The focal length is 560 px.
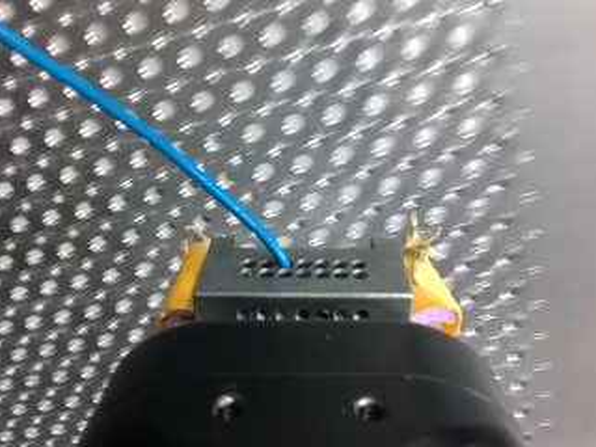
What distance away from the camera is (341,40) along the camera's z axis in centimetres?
25.1

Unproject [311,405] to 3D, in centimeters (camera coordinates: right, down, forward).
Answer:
(0.2, 2.4, 7.3)

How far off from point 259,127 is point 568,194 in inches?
5.98

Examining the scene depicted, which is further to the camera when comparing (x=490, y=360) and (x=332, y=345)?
(x=490, y=360)

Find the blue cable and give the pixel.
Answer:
(121,116)

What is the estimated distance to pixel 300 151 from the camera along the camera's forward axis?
27.4cm

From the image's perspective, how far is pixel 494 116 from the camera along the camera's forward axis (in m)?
0.257

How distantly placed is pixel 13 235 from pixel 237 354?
0.275 m

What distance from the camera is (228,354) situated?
8.2 cm

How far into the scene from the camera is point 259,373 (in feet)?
0.258

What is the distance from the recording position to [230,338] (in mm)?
86

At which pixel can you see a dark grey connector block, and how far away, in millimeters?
[295, 284], 114 millimeters

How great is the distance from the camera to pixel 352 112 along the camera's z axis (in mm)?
264

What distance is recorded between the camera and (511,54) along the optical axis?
0.245 m

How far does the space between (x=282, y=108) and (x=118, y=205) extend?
103mm

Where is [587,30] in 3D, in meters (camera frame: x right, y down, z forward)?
(0.123, -0.082, 0.238)

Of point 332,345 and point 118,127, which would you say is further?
point 118,127

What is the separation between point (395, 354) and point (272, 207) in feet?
0.690

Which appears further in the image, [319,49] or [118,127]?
[118,127]
